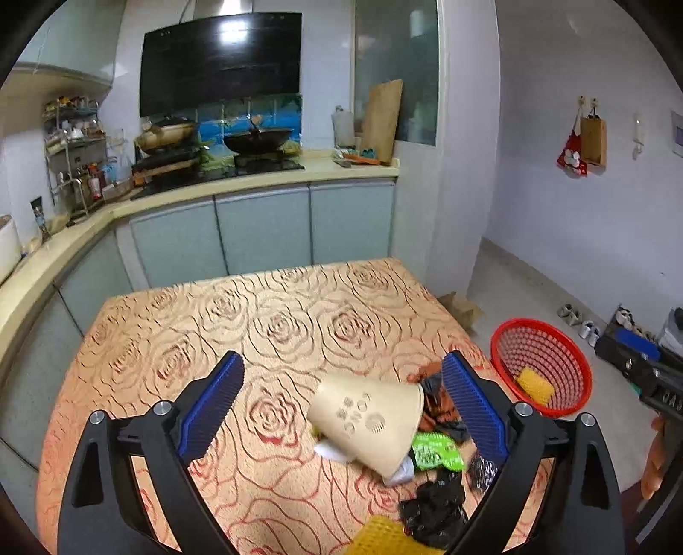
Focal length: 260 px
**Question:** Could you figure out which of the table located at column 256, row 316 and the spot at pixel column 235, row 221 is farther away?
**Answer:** spot at pixel column 235, row 221

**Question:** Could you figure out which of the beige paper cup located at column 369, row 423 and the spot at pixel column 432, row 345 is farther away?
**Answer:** spot at pixel column 432, row 345

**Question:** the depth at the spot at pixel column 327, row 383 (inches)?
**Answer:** 7.9

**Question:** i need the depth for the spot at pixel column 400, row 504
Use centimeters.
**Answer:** 16.8

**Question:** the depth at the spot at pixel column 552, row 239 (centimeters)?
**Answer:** 154.4

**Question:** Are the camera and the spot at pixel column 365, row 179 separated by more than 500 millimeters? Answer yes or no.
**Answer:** Yes

